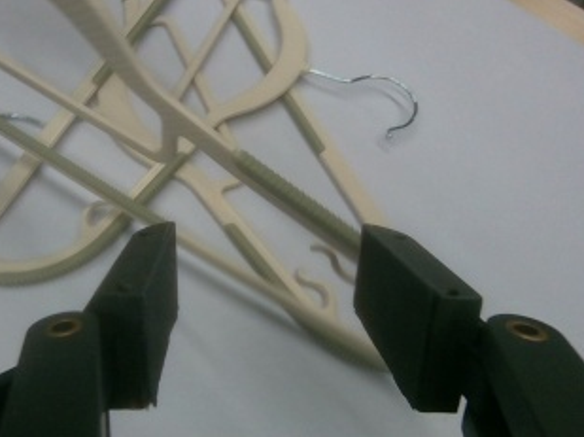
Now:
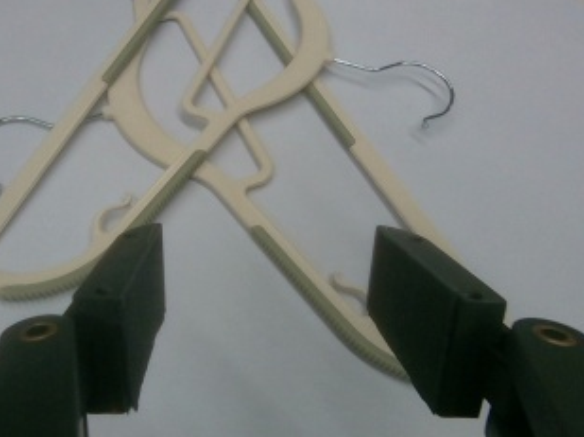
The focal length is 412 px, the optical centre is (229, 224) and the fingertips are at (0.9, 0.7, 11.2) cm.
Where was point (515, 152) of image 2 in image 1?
[469, 162]
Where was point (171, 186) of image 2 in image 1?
[154, 184]
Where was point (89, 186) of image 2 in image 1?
[78, 182]
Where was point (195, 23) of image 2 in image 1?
[182, 29]
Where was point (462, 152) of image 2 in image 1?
[421, 161]
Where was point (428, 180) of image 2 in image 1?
[389, 186]
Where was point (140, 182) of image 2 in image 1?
[126, 180]
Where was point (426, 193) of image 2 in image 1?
[386, 198]
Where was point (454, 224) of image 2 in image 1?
[410, 226]
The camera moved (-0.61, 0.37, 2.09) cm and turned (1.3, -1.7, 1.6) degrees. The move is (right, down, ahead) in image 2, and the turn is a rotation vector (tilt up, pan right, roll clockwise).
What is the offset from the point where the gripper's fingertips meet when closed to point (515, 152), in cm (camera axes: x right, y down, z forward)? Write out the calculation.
Match in image 1: (469, 162)
Lens distortion: small
Corrected for the turn = (469, 162) rotated by (-1.3, 1.7, -1.6) degrees = (483, 164)
Shift in x = 483 − 515 = -32 px
Pixels from centre = 483 − 229 = 254 px
Depth = (focal length × move right − pixels from centre × move ahead) / shift = (412 × (-0.61) − 254 × 2.09) / (-32) = (-251.32 − 530.86) / (-32) = -782.18 / (-32) = 24.4 cm
Right of the camera ≈ 17.1 cm
Down from the camera ≈ -4.3 cm
Offset = (right, down, depth) − fingertips = (17.1, -4.3, 24.4) − (0.9, 0.7, 11.2) = (16.2, -5.0, 13.2) cm
Would closing now pinch that exact spot? no
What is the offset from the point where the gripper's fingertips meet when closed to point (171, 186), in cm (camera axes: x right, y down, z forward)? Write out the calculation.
Match in image 1: (154, 184)
Lens distortion: small
Corrected for the turn = (154, 184) rotated by (-1.3, 1.7, -1.6) degrees = (166, 196)
Shift in y = 196 − 186 = 10 px
Pixels from centre = 196 − 224 = -28 px
Depth = (focal length × move down − pixels from centre × move ahead) / shift = (412 × 0.37 − (-28) × 2.09) / 10 = (152.44 − (-58.52)) / 10 = 210.96 / 10 = 21.1 cm
Right of the camera = (x − centre x) × depth / focal length = (171 − 229) × 21.1 / 412 = -3.0 cm
Down from the camera = (y − centre y) × depth / focal length = (186 − 224) × 21.1 / 412 = -1.9 cm
Offset = (right, down, depth) − fingertips = (-3.0, -1.9, 21.1) − (0.9, 0.7, 11.2) = (-3.9, -2.6, 9.9) cm
Would closing now pinch that exact spot? no
